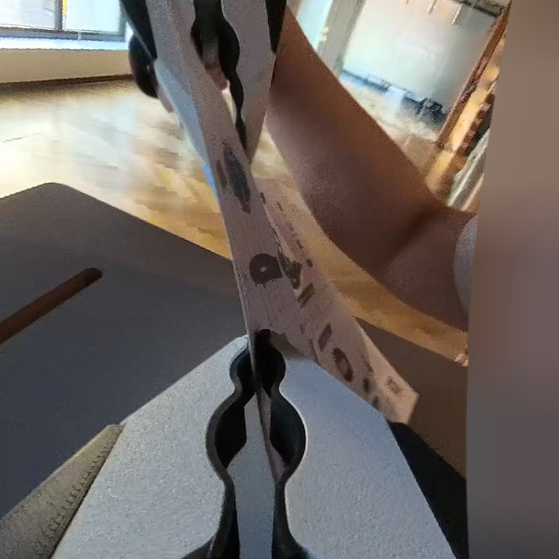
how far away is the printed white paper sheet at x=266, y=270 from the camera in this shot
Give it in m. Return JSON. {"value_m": 0.162}
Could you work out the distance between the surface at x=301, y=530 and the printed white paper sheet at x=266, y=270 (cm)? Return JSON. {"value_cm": 10.5}
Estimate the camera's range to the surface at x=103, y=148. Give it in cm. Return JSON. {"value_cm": 388.5}
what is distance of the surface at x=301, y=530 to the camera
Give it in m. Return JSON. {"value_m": 0.066}
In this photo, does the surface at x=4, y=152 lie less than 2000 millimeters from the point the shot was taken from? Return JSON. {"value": false}
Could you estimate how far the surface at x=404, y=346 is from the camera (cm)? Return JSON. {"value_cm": 59.6}
